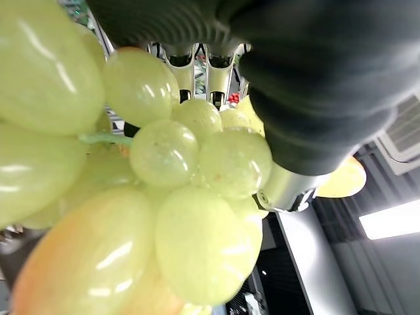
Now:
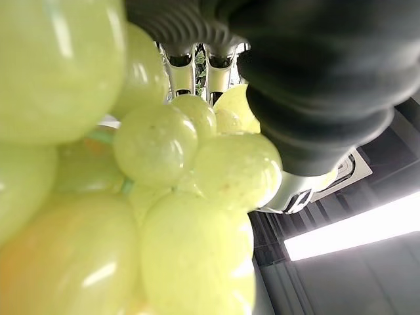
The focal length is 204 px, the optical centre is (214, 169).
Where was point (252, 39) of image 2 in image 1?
on the gripper
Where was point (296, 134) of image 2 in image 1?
on the gripper
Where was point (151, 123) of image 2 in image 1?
moved
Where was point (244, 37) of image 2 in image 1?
on the gripper
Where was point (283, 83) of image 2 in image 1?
on the gripper
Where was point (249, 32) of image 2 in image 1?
on the gripper
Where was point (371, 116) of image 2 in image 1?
on the gripper
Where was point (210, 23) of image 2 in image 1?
on the gripper
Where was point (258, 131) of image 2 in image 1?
hidden
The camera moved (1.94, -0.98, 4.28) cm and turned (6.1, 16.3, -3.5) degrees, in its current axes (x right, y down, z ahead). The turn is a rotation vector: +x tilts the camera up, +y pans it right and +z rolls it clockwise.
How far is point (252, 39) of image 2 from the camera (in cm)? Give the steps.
Same point in image 1: it moves with the camera, so can't triangulate
Estimated depth ≈ 6.0 cm
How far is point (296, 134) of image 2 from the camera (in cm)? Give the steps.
Same point in image 1: it moves with the camera, so can't triangulate
Estimated depth ≈ 7.1 cm
